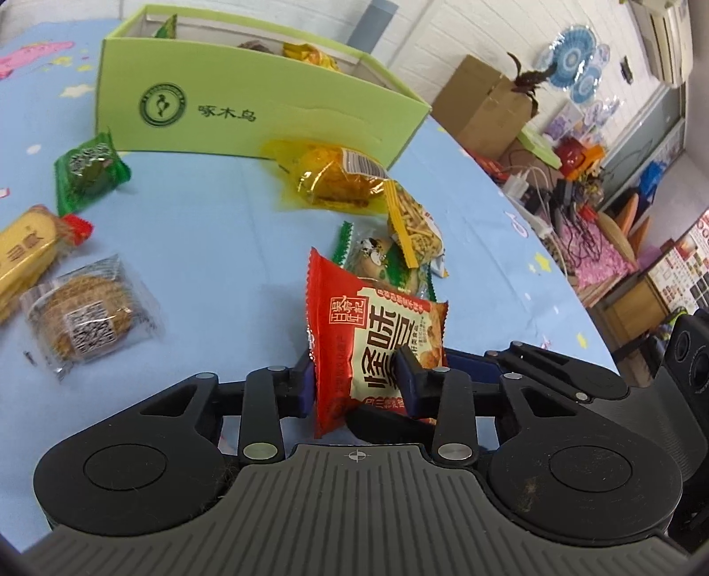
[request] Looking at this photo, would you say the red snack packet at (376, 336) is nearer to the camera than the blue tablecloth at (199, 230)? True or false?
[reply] True.
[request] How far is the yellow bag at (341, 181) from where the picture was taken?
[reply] 24.2 centimetres or so.
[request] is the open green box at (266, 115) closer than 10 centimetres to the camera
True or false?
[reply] False.
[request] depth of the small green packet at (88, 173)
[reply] The small green packet at (88, 173) sits about 13.8 centimetres away.
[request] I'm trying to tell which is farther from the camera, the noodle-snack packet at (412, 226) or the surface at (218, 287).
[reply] the noodle-snack packet at (412, 226)
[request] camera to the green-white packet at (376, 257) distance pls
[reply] Looks like 22.0 centimetres.
